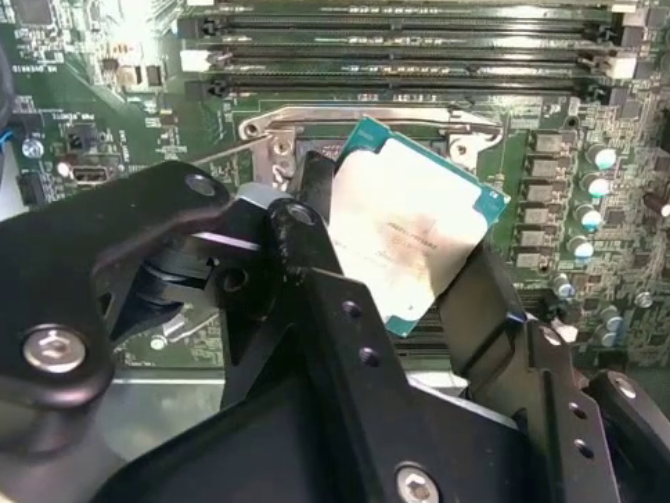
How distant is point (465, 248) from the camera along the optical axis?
0.15m

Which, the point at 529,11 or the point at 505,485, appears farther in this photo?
the point at 529,11

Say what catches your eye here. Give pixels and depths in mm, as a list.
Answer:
- cpu (404, 232): 144 mm
- socket (283, 143): 216 mm

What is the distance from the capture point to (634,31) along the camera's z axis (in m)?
0.18

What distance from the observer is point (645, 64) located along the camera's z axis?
20.2cm

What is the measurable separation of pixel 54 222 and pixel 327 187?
0.07 metres

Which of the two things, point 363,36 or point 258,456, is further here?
point 363,36

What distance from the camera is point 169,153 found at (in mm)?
225

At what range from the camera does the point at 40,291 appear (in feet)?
0.23

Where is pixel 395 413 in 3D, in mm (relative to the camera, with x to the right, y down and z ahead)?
(8, 21, 71)

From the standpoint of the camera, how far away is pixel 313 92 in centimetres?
21.0

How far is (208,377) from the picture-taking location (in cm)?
27.3

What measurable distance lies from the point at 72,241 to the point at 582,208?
20.5 centimetres

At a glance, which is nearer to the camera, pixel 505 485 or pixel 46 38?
pixel 505 485

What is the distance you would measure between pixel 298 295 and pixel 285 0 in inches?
5.62

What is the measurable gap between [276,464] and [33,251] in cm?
4.2

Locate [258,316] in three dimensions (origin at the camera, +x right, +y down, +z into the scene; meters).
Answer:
(-0.015, 0.013, 0.111)

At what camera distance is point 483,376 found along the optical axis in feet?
0.40
